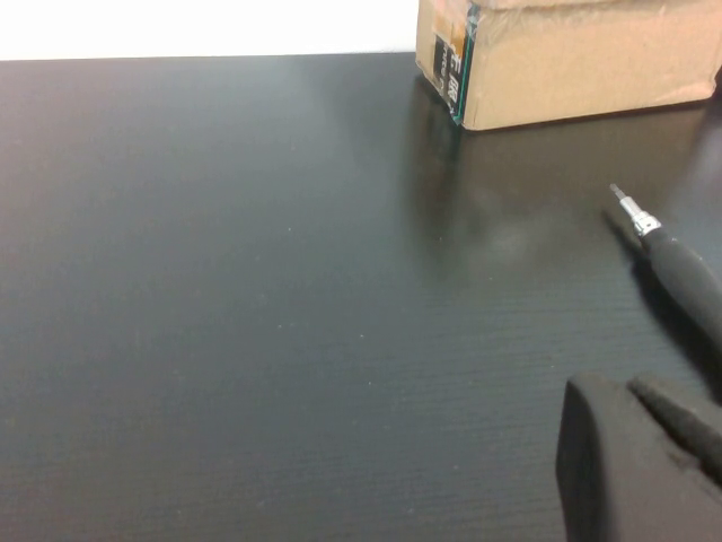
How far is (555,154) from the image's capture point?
0.450m

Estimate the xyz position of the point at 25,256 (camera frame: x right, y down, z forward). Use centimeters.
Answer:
(-17.0, -1.5, 35.3)

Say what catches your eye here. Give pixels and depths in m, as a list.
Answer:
- screwdriver (676, 267): 0.337 m

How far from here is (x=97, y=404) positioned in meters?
0.282

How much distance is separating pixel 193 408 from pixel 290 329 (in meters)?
0.059

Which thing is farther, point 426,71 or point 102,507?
point 426,71

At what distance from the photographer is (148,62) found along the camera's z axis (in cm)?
54.3

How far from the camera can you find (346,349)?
0.309m

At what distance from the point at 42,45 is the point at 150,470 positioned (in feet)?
1.370

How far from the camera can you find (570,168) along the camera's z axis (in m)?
0.436

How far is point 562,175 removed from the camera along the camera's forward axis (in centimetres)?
42.9

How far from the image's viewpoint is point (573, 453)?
0.345ft

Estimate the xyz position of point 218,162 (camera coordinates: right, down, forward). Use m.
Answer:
(-0.087, -0.078, 0.431)

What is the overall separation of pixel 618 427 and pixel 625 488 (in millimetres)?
16

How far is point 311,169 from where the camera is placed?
0.427m

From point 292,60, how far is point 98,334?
322 millimetres

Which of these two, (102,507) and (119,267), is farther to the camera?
(119,267)
